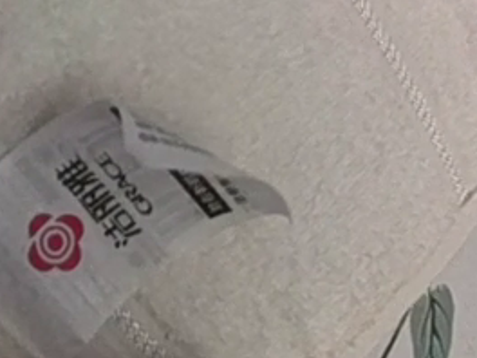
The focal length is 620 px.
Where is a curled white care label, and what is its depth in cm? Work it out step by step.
Position in the image: (89, 221)
Edge pixels: (38, 129), (142, 277)
Size in the image = sqrt((142 - 38)^2 + (277 - 129)^2) = 181 px
Actual size: about 2.8 cm
Distance = focal length * actual size / size in the image = 620 * 2.8 / 181 = 9.6 cm
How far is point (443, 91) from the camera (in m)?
0.125
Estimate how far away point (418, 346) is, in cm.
12.5
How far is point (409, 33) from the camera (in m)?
0.121
